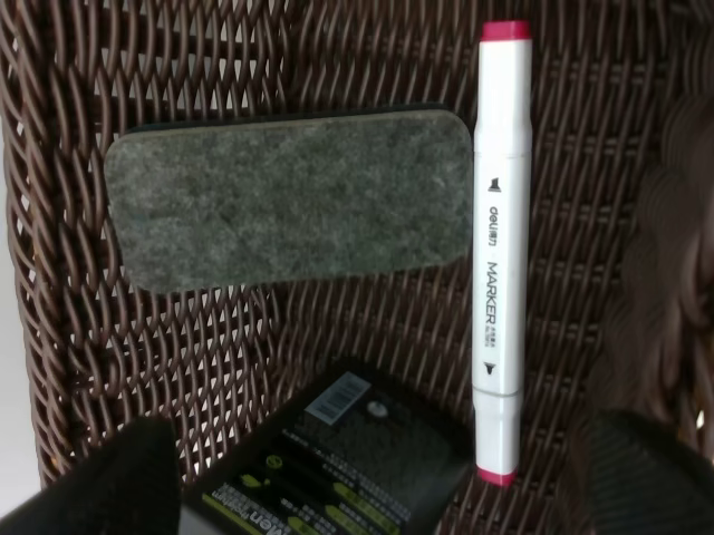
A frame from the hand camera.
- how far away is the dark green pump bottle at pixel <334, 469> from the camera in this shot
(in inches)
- 8.5 in
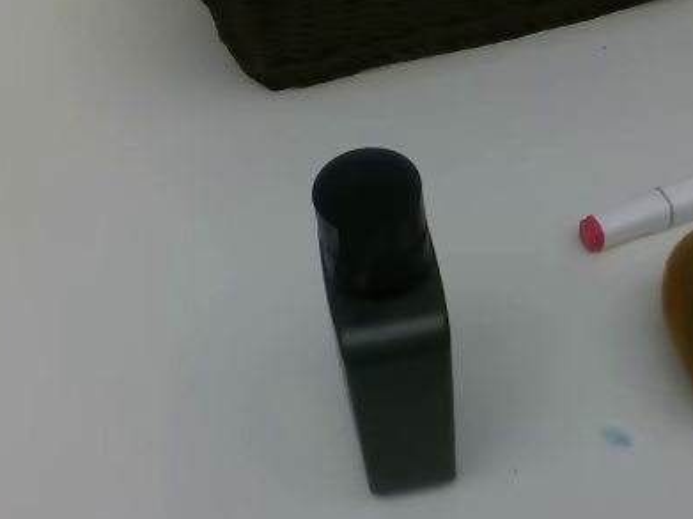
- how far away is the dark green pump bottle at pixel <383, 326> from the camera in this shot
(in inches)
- 12.6 in
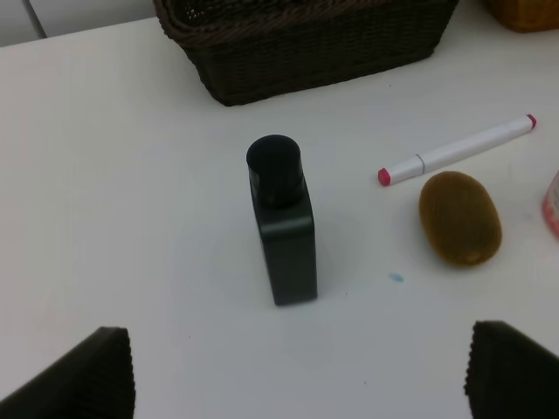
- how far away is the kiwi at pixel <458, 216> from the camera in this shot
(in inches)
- 15.6 in
